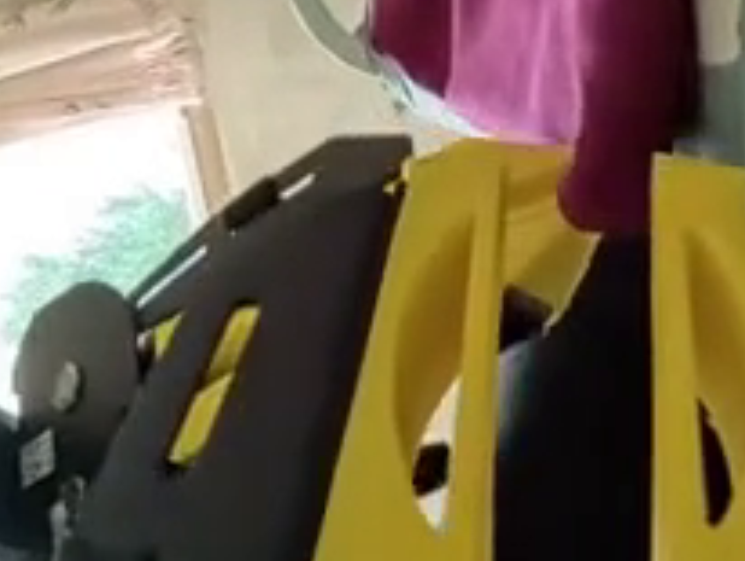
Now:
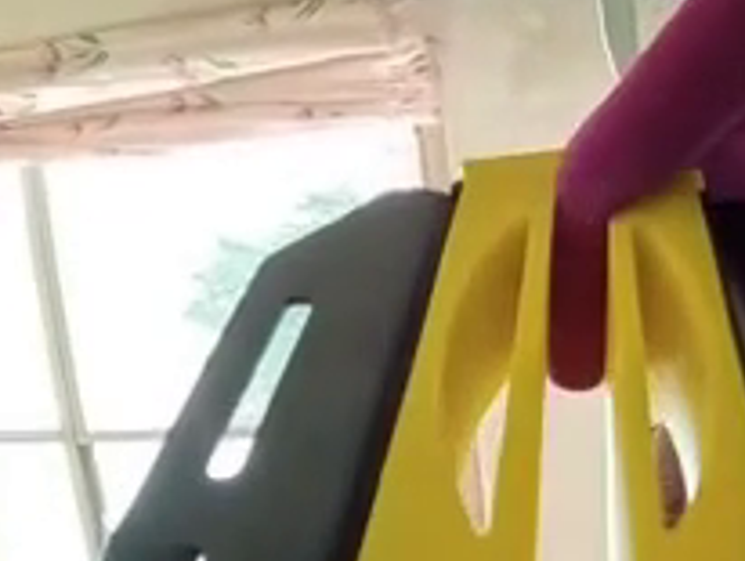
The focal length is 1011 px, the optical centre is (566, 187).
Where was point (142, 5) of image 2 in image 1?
out of view
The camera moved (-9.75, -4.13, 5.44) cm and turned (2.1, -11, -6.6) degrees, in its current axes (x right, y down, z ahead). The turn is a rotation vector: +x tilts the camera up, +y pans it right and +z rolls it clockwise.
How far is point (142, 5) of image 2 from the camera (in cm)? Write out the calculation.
Match in image 1: out of view, so can't triangulate
Estimated depth ≈ 312.6 cm
